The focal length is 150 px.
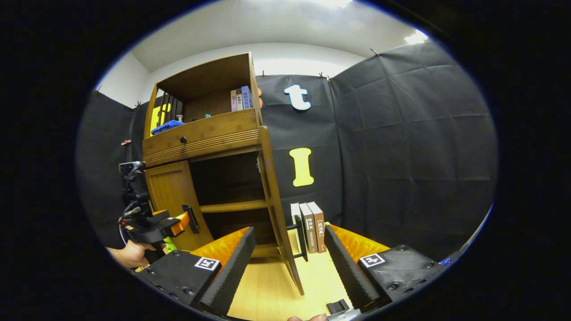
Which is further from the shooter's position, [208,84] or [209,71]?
[208,84]

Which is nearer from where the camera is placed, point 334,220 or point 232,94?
point 232,94

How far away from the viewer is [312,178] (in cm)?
109.1

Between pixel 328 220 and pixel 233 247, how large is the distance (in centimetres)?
121.9

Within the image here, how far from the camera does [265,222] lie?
2.686ft

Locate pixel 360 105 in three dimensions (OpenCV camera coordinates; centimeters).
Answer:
(55.9, -49.8, 88.9)

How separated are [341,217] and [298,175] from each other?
1.996 feet

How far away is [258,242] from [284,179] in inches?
21.66

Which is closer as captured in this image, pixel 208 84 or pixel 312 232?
pixel 312 232

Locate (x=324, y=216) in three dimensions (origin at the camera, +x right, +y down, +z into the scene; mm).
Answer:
(331, 509, 1121)

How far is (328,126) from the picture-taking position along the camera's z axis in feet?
3.71

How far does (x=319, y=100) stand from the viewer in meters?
1.13

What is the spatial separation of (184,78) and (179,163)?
1.923 ft

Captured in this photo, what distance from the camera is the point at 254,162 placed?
0.86m

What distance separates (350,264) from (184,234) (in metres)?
0.68

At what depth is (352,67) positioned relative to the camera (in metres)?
0.85

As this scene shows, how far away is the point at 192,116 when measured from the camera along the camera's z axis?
30.73 inches

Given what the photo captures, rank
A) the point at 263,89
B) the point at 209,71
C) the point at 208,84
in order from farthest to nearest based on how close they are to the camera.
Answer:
the point at 263,89 > the point at 208,84 > the point at 209,71

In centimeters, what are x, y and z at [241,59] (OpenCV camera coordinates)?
(-23.7, -62.1, 52.2)

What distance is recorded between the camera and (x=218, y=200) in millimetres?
612

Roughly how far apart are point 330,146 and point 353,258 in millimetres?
1127

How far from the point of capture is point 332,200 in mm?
1128

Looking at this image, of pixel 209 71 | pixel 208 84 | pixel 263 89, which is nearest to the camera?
pixel 209 71
